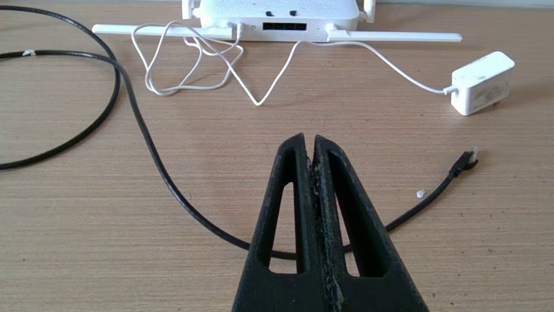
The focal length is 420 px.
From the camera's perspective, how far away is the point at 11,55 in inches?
18.88

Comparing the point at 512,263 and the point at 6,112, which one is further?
the point at 6,112

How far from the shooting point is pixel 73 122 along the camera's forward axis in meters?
0.405

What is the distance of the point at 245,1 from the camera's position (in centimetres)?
54.1

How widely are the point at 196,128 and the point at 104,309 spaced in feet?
0.611

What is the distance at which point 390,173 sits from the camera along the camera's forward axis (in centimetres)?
37.5

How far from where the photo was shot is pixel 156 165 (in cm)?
36.7

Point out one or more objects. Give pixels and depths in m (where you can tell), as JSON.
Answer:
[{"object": "black ethernet cable", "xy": [116, 91]}, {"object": "router", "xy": [279, 5], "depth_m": 0.534}, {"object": "white adapter", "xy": [481, 82], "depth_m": 0.411}]

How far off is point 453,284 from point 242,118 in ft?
0.787

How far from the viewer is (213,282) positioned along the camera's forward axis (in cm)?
29.5

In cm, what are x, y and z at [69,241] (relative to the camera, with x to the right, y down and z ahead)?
(-15.9, 6.6, 31.2)

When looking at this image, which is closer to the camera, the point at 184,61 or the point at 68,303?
the point at 68,303

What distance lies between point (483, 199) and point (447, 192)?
31 millimetres

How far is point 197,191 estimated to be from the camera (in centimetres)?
34.9

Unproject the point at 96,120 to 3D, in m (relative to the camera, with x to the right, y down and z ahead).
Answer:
(-0.177, -0.035, 0.402)

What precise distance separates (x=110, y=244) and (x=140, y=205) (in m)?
0.039

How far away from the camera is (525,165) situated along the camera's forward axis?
39.1 centimetres
